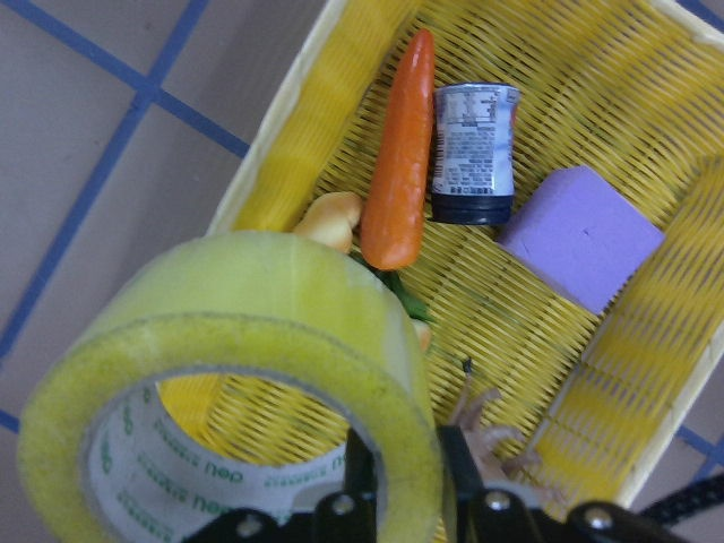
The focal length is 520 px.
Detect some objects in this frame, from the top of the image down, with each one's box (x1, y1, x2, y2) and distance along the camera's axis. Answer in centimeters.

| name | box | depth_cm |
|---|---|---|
| yellow woven basket | [163, 0, 724, 505] | 32.5 |
| orange carrot | [360, 29, 434, 270] | 30.3 |
| small can | [431, 83, 520, 225] | 29.2 |
| purple foam block | [498, 166, 664, 313] | 29.0 |
| beige toy figure | [448, 359, 564, 503] | 34.9 |

